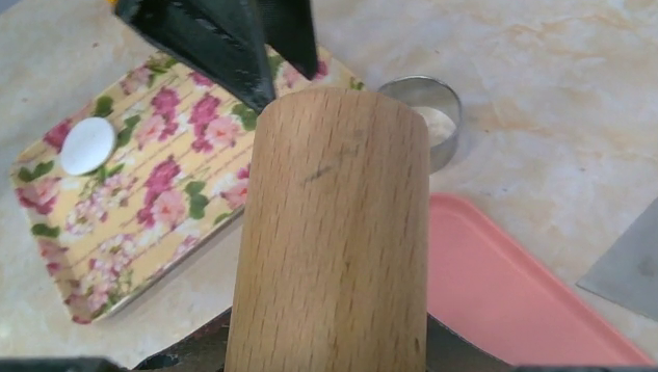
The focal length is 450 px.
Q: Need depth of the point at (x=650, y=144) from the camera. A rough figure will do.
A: Approximately 31 cm.
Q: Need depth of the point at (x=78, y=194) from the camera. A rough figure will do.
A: Approximately 41 cm.
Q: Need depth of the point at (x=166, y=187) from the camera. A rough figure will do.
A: Approximately 39 cm.
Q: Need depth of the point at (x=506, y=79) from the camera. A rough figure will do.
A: Approximately 36 cm.
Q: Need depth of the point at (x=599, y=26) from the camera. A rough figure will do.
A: Approximately 36 cm.
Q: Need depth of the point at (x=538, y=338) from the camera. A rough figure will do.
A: Approximately 27 cm.
